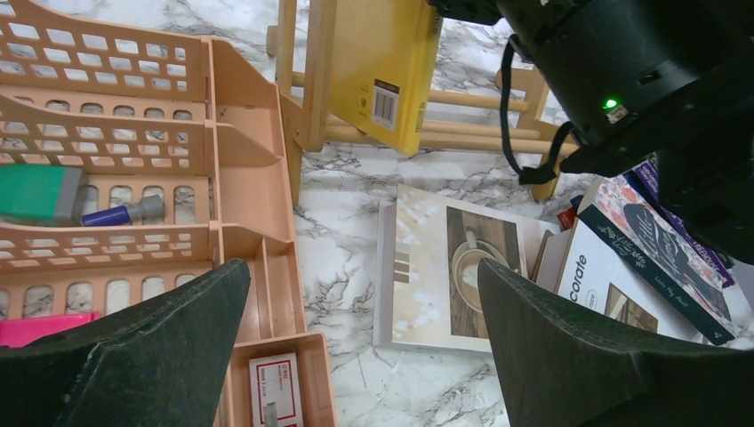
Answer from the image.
(1) how far left-right is the blue pen at (116, 213) relative to the hand
Give it in centimetres. Roughly is fine. Don't use digits.
Solution: Left by twenty centimetres
(2) What is the separation between the fingertips and the green block at (36, 191), in centimetres? Roughly is fine. Don't use digits.
Solution: Twenty-eight centimetres
(3) Along the gripper's forward direction, how far do the fingertips have left to the blue pen at (116, 213), in centimetres? Roughly is fine. Don't use digits.
Solution: Eleven centimetres
